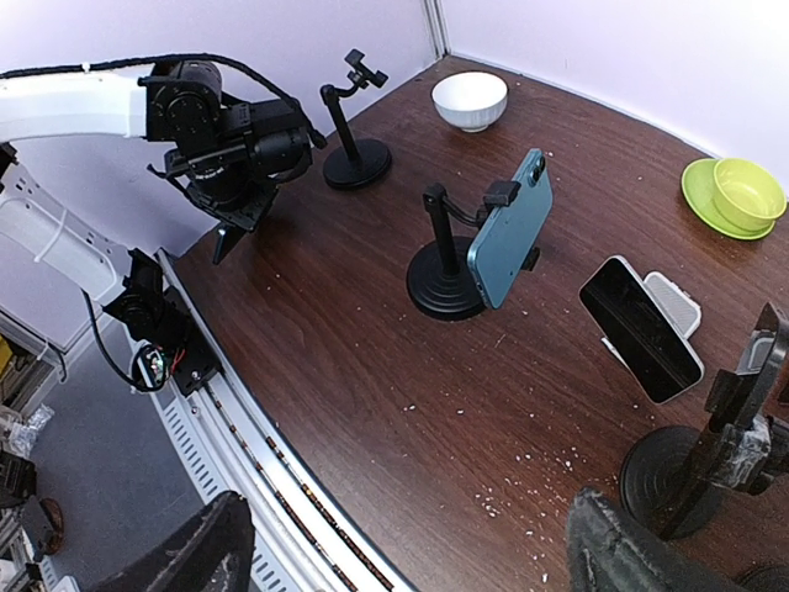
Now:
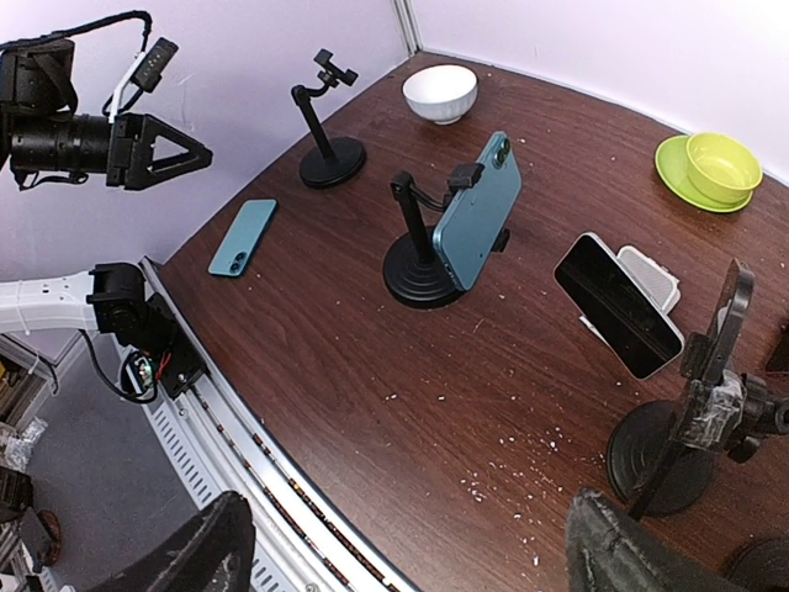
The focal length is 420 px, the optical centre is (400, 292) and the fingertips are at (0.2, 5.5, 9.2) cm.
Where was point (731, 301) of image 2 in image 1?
[769, 350]
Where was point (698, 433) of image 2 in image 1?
[726, 474]
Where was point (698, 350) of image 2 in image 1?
[724, 388]
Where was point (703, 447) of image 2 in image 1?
[729, 487]
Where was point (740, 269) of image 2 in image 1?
[777, 317]
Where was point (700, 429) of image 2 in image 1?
[729, 471]
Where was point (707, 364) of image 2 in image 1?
[739, 409]
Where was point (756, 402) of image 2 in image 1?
[779, 444]
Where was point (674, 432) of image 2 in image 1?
[704, 471]
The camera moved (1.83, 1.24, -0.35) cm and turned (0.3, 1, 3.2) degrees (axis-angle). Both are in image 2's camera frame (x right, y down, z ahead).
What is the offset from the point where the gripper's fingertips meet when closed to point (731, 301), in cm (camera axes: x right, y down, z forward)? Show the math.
Match in image 1: (769, 350)
Lens distortion: too large to triangulate
Estimated depth ≈ 12.7 cm
Right of the camera ≈ 12.8 cm
Down from the camera ≈ 0.4 cm
From the fingertips = (right, down, depth) − fingertips = (12.8, 0.4, 12.7) − (0.2, 5.5, 9.2) = (12.6, -5.1, 3.5) cm
If I closed now, would that point be between the fingertips? no
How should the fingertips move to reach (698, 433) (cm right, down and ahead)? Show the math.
Match in image 1: (726, 474)
Lens distortion: too large to triangulate
Estimated depth ≈ 13.1 cm
Right of the camera ≈ 11.9 cm
Down from the camera ≈ 5.6 cm
From the fingertips = (right, down, depth) − fingertips = (11.9, 5.6, 13.1) − (0.2, 5.5, 9.2) = (11.7, 0.1, 3.9) cm
If I closed now, would that point be between the fingertips? no
